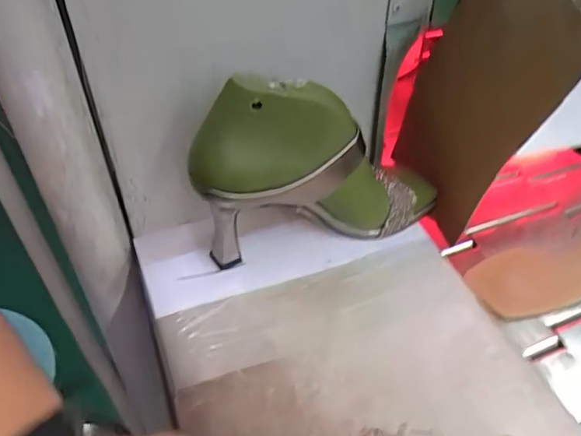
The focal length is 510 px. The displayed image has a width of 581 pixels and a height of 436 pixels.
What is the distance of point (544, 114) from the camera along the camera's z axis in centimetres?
36.1

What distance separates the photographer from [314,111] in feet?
1.199

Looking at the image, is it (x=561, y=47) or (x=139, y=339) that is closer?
(x=561, y=47)

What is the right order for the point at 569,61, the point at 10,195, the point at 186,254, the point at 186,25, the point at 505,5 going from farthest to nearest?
the point at 10,195, the point at 186,254, the point at 505,5, the point at 569,61, the point at 186,25

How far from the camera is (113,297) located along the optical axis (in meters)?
0.457

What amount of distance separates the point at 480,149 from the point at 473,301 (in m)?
0.125

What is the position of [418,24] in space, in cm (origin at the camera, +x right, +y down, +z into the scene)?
(10.6, -16.0, 42.0)

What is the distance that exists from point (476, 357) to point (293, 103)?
0.228m

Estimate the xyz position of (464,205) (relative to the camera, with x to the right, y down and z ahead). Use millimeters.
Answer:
(153, -11, 442)

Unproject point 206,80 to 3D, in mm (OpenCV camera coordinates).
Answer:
(-55, -90, 343)

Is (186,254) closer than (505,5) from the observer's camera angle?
No

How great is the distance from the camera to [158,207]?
445 millimetres

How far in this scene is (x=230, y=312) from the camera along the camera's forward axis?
39.9 centimetres

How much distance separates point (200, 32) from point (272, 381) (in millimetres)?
230

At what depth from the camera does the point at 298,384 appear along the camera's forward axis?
0.356 meters

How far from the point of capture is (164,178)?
1.359 ft

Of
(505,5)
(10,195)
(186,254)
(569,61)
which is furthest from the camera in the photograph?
(10,195)

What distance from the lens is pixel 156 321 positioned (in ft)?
1.291

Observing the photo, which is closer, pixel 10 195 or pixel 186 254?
pixel 186 254

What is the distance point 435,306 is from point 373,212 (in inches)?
3.78

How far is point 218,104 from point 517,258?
0.337 metres

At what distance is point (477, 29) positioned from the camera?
408 mm

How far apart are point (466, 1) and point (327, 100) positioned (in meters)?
0.154
